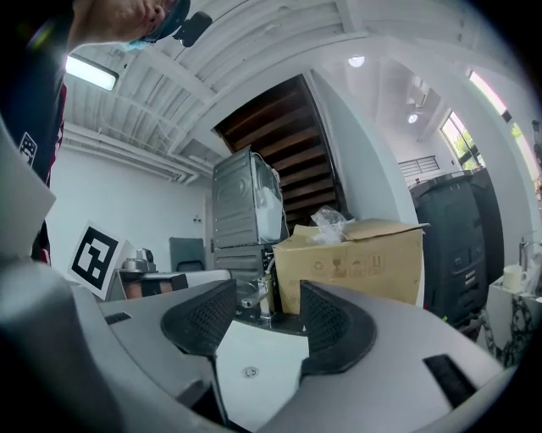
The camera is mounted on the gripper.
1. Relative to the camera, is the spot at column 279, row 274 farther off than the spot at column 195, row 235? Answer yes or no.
No
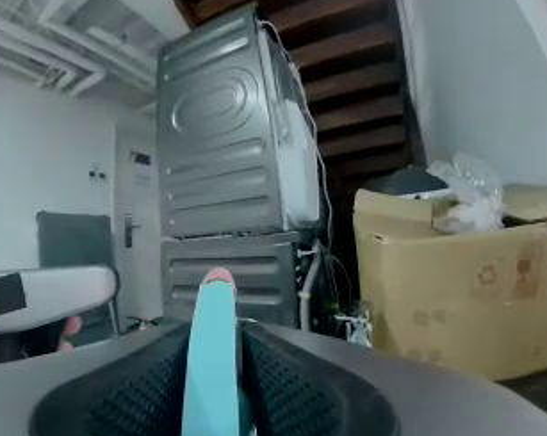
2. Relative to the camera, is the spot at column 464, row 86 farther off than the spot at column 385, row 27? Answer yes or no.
No
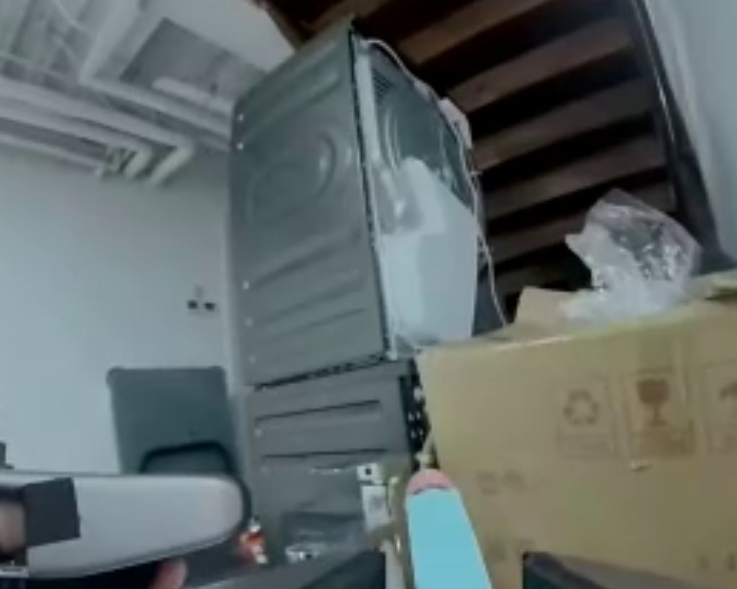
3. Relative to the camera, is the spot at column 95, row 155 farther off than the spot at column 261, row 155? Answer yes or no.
Yes
